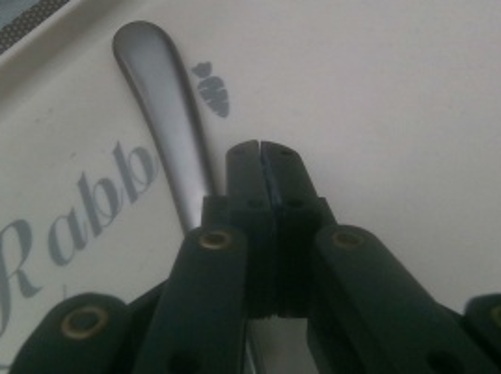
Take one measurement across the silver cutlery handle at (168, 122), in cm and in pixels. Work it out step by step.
True span ≈ 1.4 cm
Endpoints: (151, 130), (196, 112)
Apparent span = sqrt((196 - 151)^2 + (130 - 112)^2) = 48 px
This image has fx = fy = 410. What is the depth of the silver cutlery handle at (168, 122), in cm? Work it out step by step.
Distance = focal length * true span / apparent span = 410 * 1.4 / 48 = 12.0 cm
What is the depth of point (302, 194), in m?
0.081
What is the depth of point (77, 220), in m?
0.113
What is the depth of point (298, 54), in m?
0.129
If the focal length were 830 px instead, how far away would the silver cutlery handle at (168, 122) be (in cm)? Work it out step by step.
Distance = focal length * true span / apparent span = 830 * 1.4 / 48 = 24.2 cm
